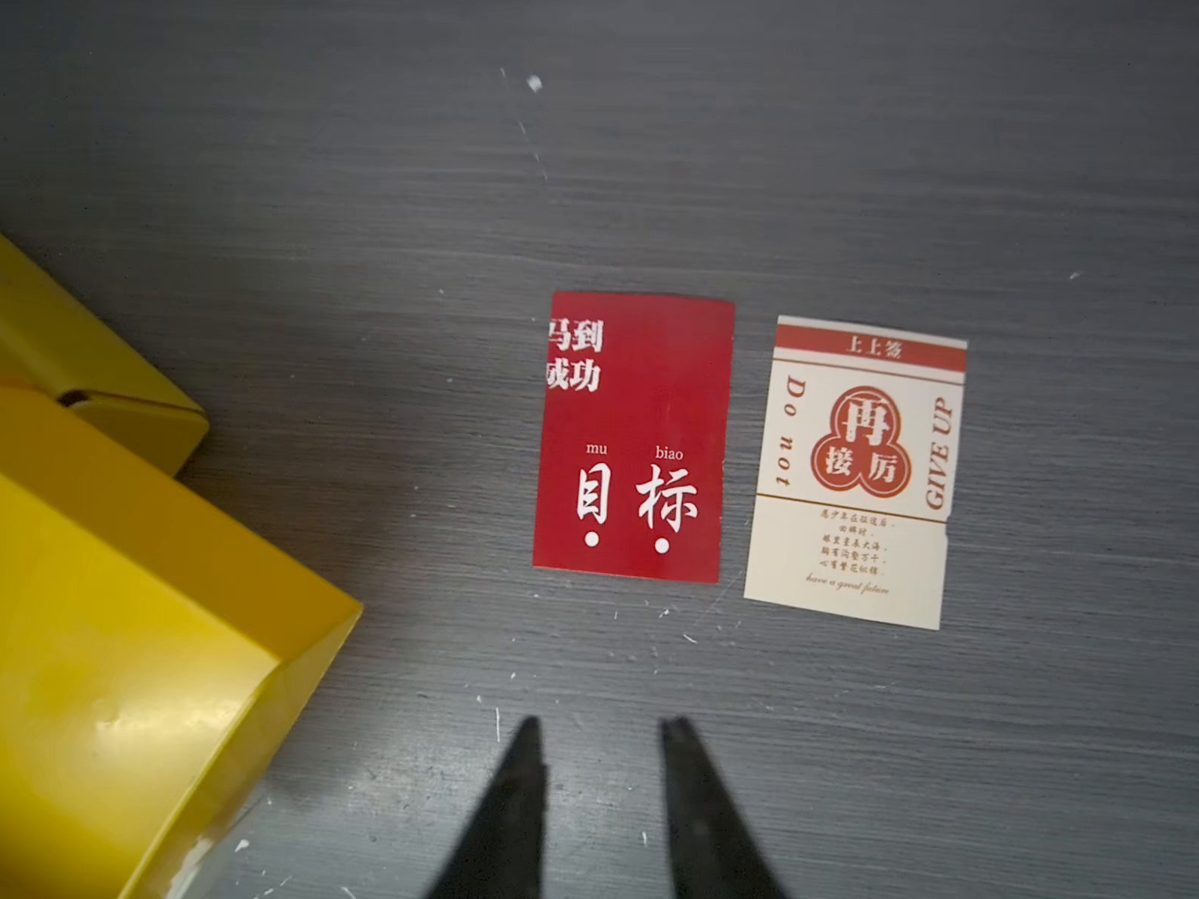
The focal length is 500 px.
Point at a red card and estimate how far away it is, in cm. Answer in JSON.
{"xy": [641, 353], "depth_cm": 26.9}
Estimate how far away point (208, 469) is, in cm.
28.2
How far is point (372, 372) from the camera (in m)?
0.278
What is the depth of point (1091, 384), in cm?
25.6
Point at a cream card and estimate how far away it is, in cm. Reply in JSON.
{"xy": [865, 388], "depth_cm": 26.1}
